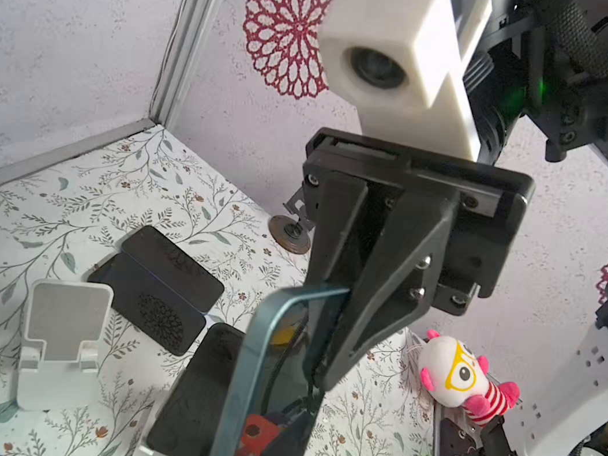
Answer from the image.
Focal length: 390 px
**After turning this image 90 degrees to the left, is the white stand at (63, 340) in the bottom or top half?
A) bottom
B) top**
A

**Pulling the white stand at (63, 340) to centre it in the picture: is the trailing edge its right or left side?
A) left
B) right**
A

